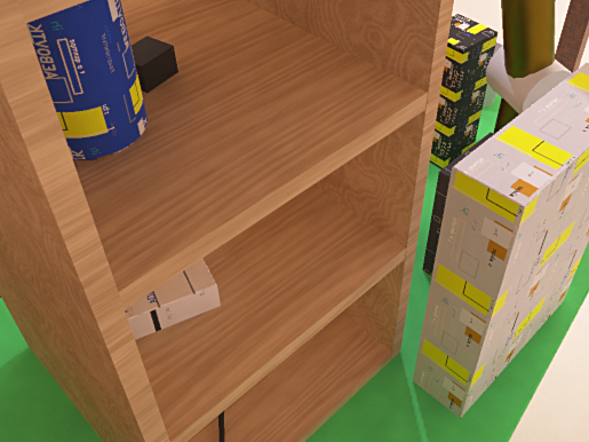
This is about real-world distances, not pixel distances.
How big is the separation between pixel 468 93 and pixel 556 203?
0.380m

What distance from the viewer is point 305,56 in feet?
1.593

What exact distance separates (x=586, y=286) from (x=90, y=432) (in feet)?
1.879

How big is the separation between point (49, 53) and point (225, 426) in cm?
40.9

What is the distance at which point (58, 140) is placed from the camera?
0.258 meters

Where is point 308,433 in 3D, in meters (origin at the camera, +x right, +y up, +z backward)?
(0.014, -0.205, -0.625)

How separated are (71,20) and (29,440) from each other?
464mm

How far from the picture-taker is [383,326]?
66.6cm

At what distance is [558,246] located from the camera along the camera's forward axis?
0.571 m

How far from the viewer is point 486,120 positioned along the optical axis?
98.7 centimetres

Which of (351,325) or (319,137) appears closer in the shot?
(319,137)

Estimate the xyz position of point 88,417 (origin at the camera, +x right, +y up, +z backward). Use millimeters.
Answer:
(-195, -186, -620)

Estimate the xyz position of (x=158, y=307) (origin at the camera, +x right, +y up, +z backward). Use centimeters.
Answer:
(-10.3, -6.5, -49.2)

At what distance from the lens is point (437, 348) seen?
23.77 inches

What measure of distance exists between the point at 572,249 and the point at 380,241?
0.204m

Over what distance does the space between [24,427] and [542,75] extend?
26.52 inches

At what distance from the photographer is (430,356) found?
2.035 ft

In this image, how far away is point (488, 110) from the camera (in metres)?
1.006

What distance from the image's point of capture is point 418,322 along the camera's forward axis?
2.374 ft
